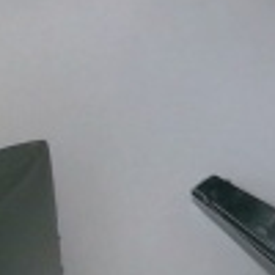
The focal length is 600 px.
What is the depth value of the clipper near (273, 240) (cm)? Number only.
15.4
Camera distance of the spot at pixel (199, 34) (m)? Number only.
0.240
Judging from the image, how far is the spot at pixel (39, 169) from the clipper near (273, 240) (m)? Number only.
0.084
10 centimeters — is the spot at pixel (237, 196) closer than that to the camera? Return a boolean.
false
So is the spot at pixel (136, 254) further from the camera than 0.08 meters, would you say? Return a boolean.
true
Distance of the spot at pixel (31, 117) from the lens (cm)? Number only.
23.3
